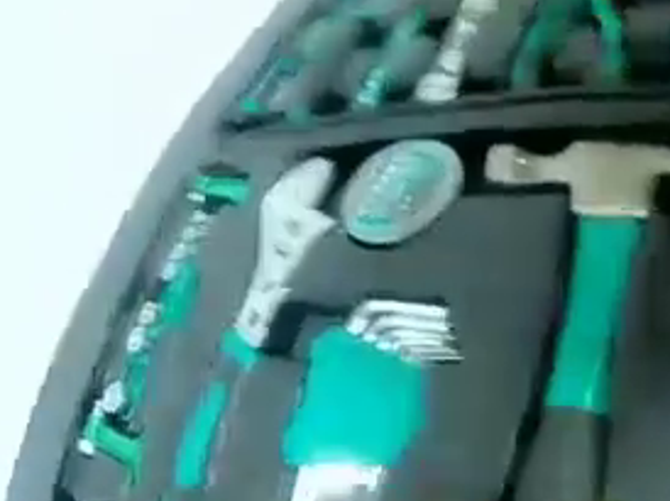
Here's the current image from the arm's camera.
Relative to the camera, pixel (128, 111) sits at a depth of 51.0 centimeters.
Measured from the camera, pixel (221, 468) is 18.9 centimeters away.
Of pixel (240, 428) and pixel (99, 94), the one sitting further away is pixel (99, 94).
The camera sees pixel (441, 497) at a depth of 13.4 centimeters.
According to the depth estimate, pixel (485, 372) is 14.7 centimeters from the camera.
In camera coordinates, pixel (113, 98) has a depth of 49.5 centimeters.
